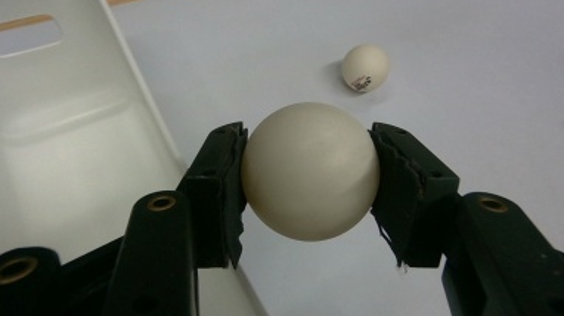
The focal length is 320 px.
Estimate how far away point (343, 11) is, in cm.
34.4
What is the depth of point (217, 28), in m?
0.30
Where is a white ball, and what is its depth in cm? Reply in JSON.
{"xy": [365, 61], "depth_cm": 26.3}
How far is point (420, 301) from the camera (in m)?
0.21
